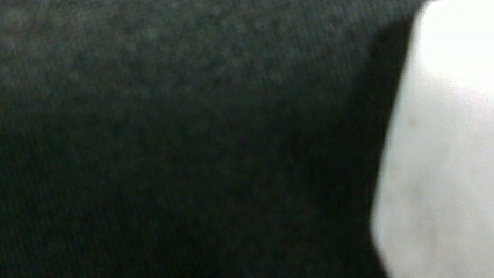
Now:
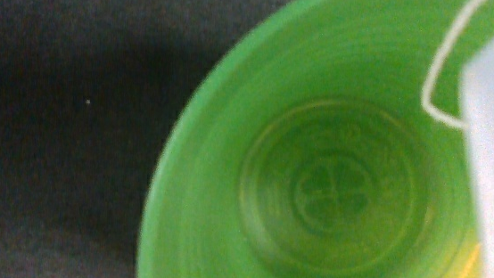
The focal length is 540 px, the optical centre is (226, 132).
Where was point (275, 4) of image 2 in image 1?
out of view
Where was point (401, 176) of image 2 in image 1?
out of view
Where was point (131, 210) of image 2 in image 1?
out of view
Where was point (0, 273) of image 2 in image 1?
out of view
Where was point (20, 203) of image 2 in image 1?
out of view
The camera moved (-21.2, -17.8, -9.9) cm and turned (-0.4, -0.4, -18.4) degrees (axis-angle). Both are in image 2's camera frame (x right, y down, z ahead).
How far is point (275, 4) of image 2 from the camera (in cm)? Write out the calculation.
Match in image 1: out of view, so can't triangulate
Depth by eye ~ 14.7 cm
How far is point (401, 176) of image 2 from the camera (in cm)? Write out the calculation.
Match in image 1: out of view, so can't triangulate
Depth by eye ~ 14.5 cm
